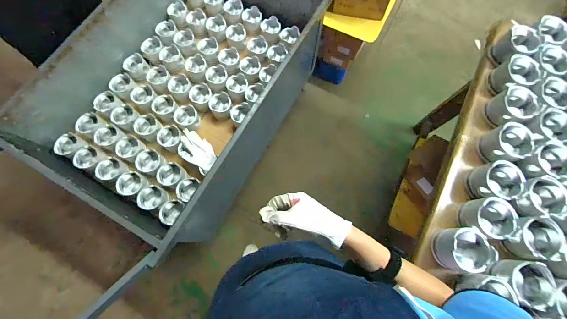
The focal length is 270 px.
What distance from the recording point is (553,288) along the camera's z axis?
22.75 inches

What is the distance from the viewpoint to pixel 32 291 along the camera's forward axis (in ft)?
4.253

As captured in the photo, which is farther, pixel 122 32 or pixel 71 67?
pixel 122 32

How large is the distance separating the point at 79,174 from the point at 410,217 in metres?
1.393

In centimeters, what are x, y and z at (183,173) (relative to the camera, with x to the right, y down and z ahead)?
(-38.6, 5.6, 102.8)

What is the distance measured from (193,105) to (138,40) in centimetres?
40.8

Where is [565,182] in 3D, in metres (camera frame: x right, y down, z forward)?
(0.696, 0.056, 0.655)

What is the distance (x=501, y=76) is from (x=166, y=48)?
1242 mm

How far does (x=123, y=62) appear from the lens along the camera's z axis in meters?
1.144

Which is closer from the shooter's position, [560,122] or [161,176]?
[560,122]

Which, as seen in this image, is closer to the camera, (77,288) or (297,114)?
(77,288)

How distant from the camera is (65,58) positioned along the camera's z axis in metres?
0.967

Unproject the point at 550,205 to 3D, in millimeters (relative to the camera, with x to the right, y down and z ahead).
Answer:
(641, 109, 637)

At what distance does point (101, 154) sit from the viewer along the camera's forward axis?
3.380ft

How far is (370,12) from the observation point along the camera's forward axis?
4.199 feet

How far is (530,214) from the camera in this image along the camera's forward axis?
0.627 meters

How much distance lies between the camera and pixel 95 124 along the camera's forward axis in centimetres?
106.8

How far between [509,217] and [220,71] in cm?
110.1

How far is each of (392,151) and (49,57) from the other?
1.646 m

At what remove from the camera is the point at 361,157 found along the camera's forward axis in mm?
1720

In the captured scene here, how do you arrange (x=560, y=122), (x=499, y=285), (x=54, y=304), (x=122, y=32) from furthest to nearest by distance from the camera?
1. (x=54, y=304)
2. (x=122, y=32)
3. (x=560, y=122)
4. (x=499, y=285)

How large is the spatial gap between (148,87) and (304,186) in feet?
3.822

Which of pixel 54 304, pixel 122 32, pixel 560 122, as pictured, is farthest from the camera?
pixel 54 304
